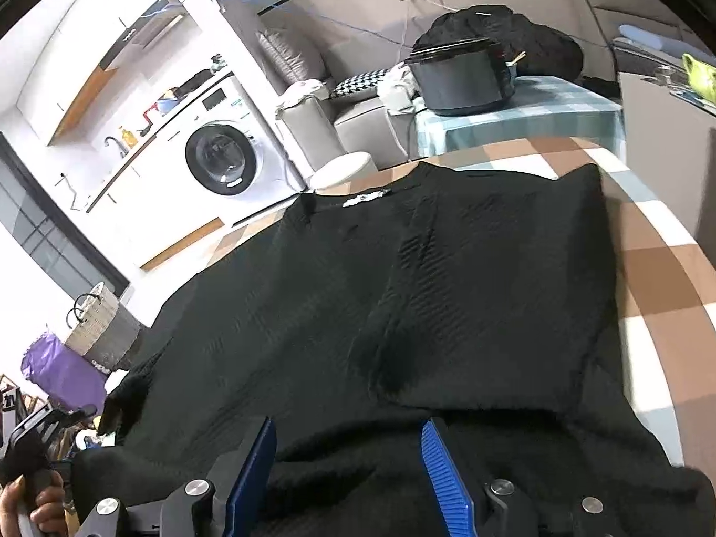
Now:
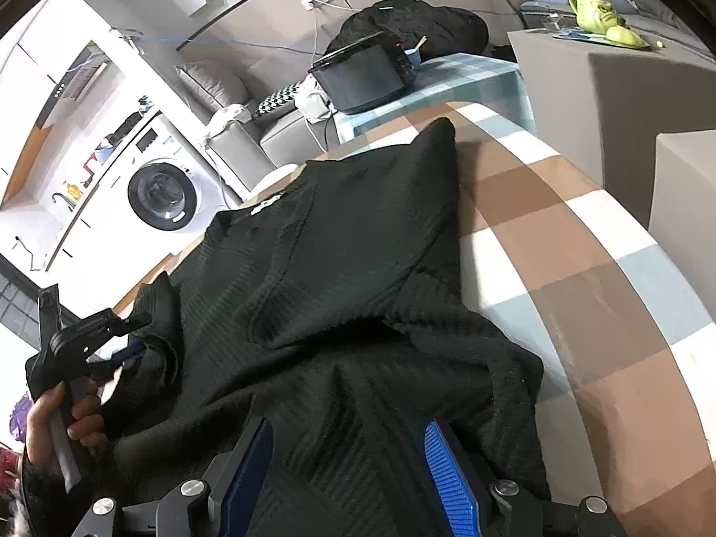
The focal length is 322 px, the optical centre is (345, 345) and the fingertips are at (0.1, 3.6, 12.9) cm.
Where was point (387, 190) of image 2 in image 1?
[535, 235]
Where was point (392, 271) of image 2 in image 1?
[563, 352]
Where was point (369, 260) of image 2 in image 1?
[524, 322]
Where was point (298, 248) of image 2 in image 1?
[422, 274]
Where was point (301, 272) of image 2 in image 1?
[432, 310]
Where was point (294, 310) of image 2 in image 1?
[427, 362]
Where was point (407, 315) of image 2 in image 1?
[594, 424]
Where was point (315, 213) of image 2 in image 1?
[440, 232]
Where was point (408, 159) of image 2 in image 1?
[555, 201]
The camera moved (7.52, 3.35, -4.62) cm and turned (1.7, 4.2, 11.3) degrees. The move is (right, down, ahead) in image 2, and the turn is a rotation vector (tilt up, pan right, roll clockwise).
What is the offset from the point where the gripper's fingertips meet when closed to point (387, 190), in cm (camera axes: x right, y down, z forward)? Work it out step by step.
Match in image 1: (535, 235)
Lens distortion: too large to triangulate
Estimated depth: about 26.5 cm
Right of the camera: about 3.8 cm
Down from the camera: about -13.9 cm
Offset = (right, down, depth) - fingertips = (3.8, -13.9, 26.5) - (0.1, 3.6, 12.9) = (3.7, -17.5, 13.6) cm
Between the fingers? no
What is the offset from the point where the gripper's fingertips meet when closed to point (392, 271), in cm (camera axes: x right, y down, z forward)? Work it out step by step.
Match in image 1: (563, 352)
Lens distortion: too large to triangulate
Estimated depth: about 20.0 cm
Right of the camera = (x - centre x) * depth / focal length = (392 - 345) * 20.0 / 322 = 2.9 cm
Down from the camera = (y - centre y) * depth / focal length = (271 - 345) * 20.0 / 322 = -4.6 cm
Offset = (right, down, depth) - fingertips = (2.9, -4.6, 20.0) - (0.1, 3.6, 12.9) = (2.8, -8.2, 7.1) cm
Between the fingers? no
